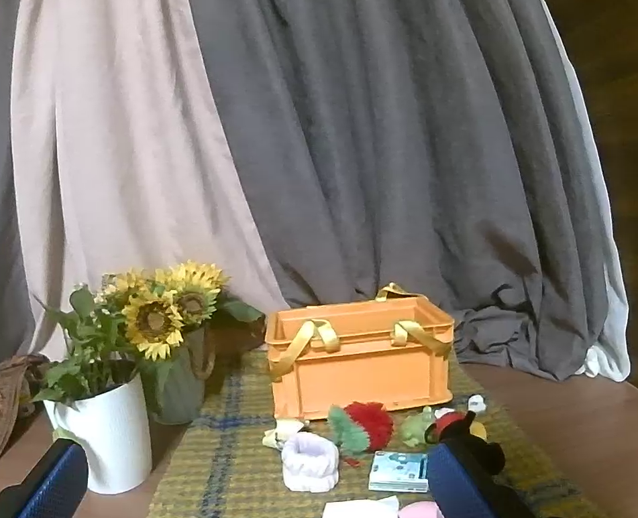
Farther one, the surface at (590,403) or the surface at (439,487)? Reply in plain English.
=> Between the surface at (590,403) and the surface at (439,487), the greater distance from the camera belongs to the surface at (590,403).
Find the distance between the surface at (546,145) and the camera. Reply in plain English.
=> The surface at (546,145) has a depth from the camera of 0.620 m.
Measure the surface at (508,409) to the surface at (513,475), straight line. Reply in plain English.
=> The distance of the surface at (508,409) from the surface at (513,475) is about 0.187 m.
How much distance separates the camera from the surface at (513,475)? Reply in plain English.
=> In this image, the depth of the surface at (513,475) is roughly 0.420 m.
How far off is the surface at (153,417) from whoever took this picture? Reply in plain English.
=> The distance from the camera to the surface at (153,417) is 0.645 m.
